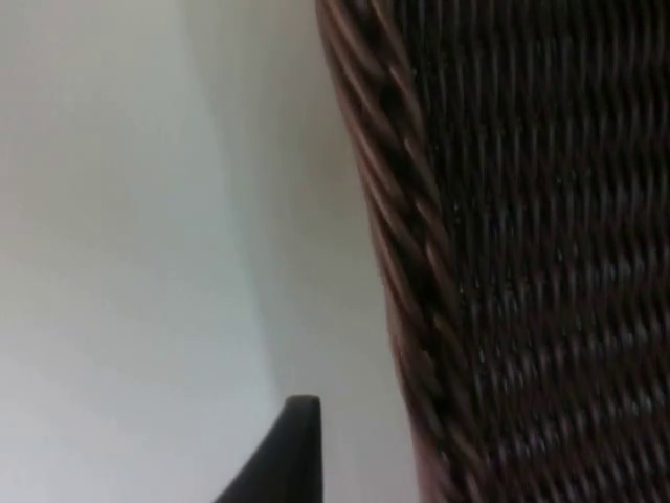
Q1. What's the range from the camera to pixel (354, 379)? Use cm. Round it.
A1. 21 centimetres

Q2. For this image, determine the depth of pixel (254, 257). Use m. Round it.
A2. 0.19 metres

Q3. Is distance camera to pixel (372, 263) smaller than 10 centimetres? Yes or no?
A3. no

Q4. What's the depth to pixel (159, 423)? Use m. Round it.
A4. 0.19 metres

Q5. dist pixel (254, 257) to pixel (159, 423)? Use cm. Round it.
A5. 6 centimetres

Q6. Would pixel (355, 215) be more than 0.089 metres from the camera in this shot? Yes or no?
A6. yes

